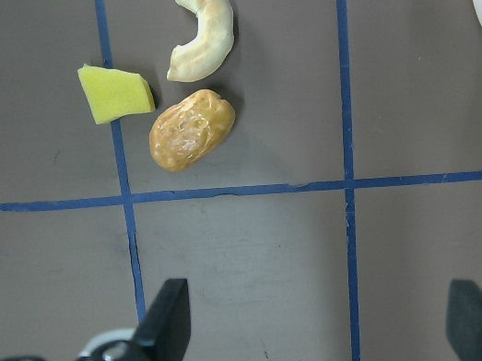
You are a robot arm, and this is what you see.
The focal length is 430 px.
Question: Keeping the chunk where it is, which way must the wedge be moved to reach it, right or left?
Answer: right

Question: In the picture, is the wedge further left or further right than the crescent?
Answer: left

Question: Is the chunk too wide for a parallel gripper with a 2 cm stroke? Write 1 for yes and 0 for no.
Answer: 1

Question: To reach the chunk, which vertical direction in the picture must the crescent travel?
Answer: down

